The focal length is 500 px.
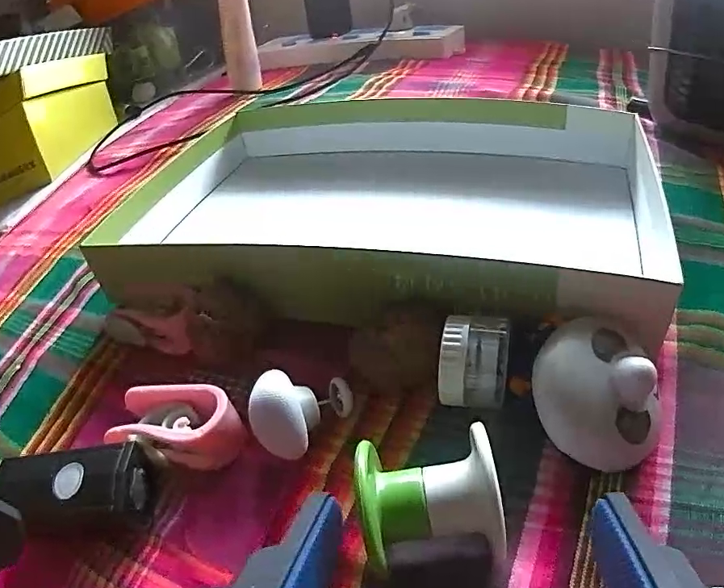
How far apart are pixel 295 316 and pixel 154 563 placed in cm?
10.1

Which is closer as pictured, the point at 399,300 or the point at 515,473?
the point at 515,473

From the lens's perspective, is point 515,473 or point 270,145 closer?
point 515,473

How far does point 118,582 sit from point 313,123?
25.5cm

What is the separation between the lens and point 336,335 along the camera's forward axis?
17.8 centimetres

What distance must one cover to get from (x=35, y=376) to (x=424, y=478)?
0.202 m

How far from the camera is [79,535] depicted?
13.3 centimetres

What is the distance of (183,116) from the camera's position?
457mm

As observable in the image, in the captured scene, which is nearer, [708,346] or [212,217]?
[708,346]

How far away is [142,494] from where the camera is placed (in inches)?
5.25

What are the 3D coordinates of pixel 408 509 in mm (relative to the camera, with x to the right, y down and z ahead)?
(9, 46, 100)

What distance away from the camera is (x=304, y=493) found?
0.434ft

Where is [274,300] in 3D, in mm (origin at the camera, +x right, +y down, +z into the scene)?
(-33, 2, 185)

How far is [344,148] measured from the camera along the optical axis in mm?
293

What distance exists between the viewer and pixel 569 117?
23.4 cm

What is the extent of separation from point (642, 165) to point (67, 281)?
1.017ft

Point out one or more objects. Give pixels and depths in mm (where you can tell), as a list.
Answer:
- pink clip [183,428]: 140 mm
- grey knob [279,413]: 131 mm
- yellow box [9,133]
- small jar [474,360]: 129 mm
- dark block [437,574]: 107 mm
- power strip [429,43]: 460 mm

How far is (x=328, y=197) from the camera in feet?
0.838
